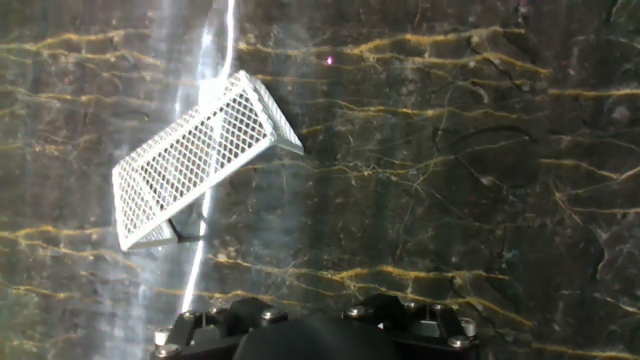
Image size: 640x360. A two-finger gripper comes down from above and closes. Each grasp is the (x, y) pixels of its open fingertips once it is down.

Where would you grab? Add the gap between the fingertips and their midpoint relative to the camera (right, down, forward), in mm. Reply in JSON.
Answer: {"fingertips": [[162, 105], [228, 214]], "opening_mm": 84, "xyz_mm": [-81, -11, 287]}

